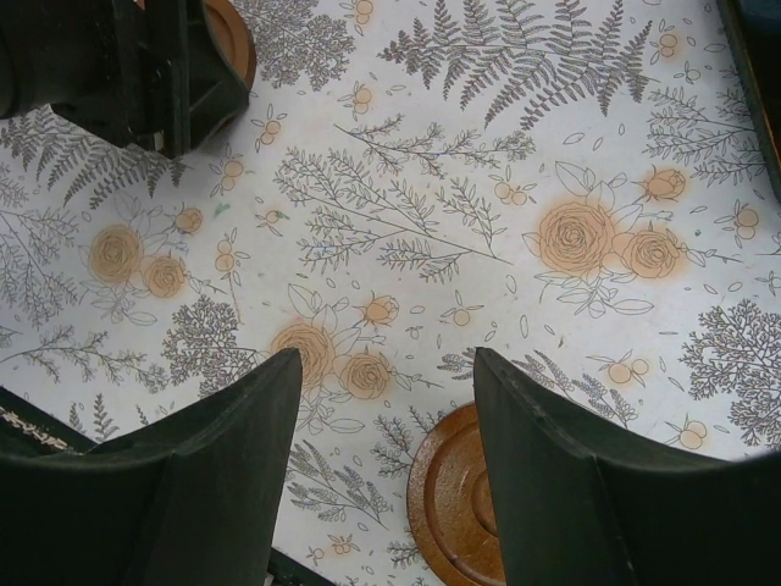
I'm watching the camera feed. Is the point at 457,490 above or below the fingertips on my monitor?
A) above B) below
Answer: B
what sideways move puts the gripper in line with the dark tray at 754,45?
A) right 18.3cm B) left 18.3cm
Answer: A
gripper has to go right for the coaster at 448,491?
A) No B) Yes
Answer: B
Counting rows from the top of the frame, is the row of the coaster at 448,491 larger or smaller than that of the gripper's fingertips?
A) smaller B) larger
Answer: B
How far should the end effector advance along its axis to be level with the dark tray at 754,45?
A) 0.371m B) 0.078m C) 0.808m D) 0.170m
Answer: D
